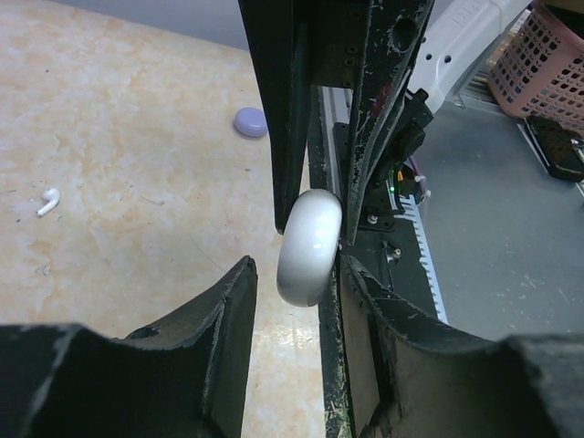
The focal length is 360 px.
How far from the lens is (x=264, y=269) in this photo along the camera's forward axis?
0.390 meters

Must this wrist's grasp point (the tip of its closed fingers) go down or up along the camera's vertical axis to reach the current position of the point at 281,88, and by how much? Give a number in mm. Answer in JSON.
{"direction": "up", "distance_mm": 65}

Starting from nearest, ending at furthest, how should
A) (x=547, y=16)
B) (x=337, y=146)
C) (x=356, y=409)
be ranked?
(x=356, y=409) < (x=337, y=146) < (x=547, y=16)

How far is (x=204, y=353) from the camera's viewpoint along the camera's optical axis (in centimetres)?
6.9

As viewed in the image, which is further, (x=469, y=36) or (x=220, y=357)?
(x=469, y=36)

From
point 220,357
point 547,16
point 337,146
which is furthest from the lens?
point 547,16

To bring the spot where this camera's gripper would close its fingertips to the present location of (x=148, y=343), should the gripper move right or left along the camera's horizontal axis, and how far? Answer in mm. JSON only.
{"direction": "left", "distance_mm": 27}

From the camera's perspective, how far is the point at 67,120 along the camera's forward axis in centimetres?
42.7

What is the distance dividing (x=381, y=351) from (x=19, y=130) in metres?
0.483

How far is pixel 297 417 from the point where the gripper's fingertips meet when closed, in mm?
229

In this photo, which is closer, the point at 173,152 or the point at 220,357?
the point at 220,357

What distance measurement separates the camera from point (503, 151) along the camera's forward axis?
26.48 inches

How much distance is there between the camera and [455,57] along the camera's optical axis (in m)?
0.367

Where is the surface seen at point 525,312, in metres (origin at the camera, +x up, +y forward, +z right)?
(-0.120, 0.456, 0.295)

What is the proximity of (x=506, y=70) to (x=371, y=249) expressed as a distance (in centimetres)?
58.2

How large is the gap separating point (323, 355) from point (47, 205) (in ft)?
1.031

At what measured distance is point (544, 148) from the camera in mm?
690

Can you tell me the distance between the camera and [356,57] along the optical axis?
0.511 ft

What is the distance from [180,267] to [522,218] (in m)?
0.526

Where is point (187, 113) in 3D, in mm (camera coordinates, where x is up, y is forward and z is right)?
(147, 493, -151)

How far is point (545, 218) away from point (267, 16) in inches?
25.04

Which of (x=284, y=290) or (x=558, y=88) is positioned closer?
(x=284, y=290)

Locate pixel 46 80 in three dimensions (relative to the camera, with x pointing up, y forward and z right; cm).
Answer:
(17.9, 45.4, -32.2)

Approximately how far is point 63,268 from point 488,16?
47.9 centimetres

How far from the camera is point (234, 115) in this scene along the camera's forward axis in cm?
51.9

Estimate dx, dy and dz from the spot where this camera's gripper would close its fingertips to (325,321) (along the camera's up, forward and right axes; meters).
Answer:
(-0.089, 0.227, 0.029)

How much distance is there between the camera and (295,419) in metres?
0.314
